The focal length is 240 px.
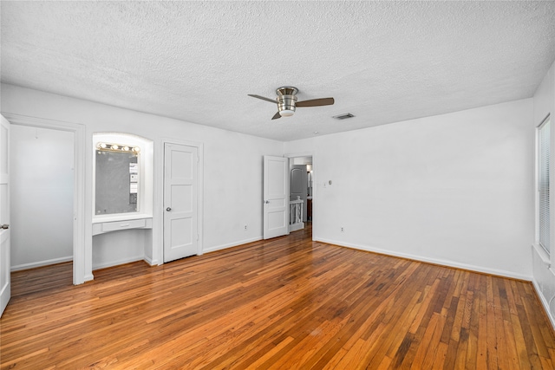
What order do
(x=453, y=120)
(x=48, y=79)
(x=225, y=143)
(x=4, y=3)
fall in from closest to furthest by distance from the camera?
1. (x=4, y=3)
2. (x=48, y=79)
3. (x=453, y=120)
4. (x=225, y=143)

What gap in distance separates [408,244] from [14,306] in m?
5.60

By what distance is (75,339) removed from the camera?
2.14 meters

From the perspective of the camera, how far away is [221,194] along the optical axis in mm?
5102

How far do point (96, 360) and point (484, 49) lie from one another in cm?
408

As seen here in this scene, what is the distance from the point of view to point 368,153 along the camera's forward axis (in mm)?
4918

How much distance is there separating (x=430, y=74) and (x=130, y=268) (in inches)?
195

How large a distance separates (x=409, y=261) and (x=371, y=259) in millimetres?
646

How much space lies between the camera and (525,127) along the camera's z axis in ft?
11.0

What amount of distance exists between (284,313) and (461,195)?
133 inches

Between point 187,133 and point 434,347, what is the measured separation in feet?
14.9

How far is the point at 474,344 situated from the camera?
6.77ft

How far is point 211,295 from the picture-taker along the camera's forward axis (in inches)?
117

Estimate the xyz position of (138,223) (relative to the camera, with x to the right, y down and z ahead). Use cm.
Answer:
(-228, 63, 396)

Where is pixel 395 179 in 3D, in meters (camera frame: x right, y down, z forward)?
(2.22, -0.10, 4.57)

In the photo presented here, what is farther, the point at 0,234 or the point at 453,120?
the point at 453,120

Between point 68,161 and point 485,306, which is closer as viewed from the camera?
point 485,306

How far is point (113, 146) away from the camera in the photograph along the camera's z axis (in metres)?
4.15

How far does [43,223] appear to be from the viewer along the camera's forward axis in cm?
400

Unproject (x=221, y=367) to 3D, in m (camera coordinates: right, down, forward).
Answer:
(-0.42, 1.36, 1.80)

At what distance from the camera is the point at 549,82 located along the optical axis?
246cm

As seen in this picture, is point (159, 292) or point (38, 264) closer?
point (159, 292)

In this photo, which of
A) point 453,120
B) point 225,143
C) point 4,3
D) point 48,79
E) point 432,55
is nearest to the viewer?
point 4,3
